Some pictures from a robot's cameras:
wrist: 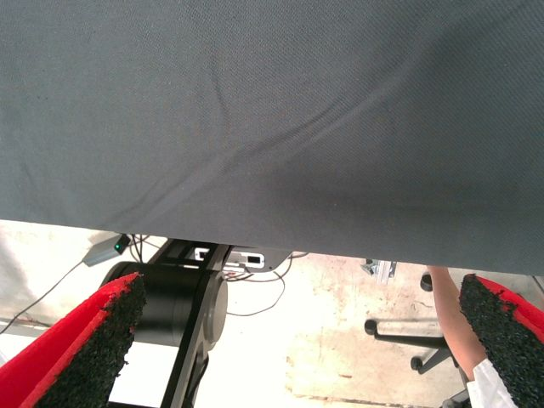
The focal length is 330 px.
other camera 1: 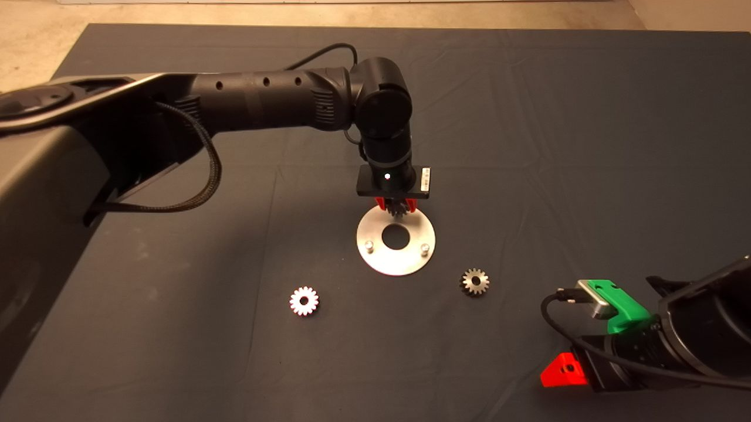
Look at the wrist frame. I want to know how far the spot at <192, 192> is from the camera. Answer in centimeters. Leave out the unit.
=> 18.2
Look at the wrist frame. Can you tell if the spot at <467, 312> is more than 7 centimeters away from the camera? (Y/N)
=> Y
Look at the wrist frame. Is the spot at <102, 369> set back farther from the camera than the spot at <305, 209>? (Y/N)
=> N
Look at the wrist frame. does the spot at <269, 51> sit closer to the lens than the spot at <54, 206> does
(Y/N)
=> Y
